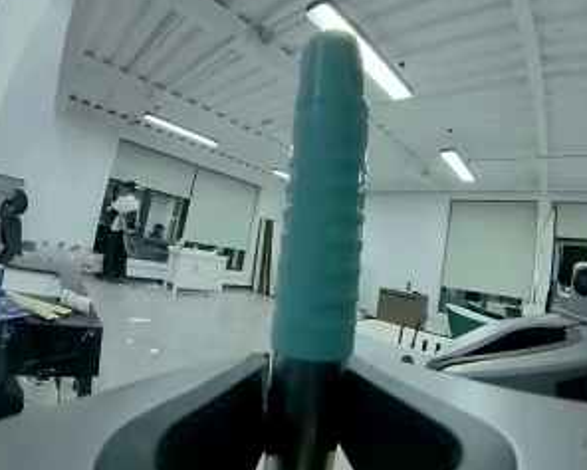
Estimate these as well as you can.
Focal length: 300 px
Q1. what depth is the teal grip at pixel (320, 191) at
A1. Around 8 cm.

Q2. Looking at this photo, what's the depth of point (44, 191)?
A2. Around 409 cm.

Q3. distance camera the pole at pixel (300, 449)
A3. Around 9 cm.

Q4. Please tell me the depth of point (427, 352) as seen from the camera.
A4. Around 208 cm.

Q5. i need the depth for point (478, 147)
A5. Around 349 cm.

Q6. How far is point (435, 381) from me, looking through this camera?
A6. Around 8 cm.

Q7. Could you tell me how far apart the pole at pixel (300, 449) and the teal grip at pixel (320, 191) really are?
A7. Around 8 cm.

